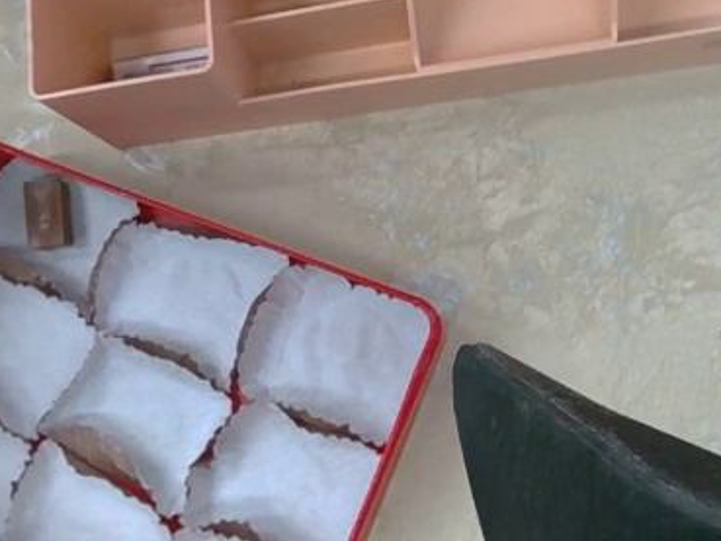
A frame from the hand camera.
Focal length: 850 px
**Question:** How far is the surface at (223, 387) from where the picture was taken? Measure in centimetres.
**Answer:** 40cm

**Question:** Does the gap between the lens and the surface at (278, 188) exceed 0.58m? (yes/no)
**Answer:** No

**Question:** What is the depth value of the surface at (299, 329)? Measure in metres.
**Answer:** 0.41m

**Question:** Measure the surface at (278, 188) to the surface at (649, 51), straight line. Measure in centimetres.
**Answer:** 17cm

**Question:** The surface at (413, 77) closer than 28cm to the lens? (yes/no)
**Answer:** No

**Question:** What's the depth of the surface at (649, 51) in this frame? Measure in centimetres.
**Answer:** 38cm

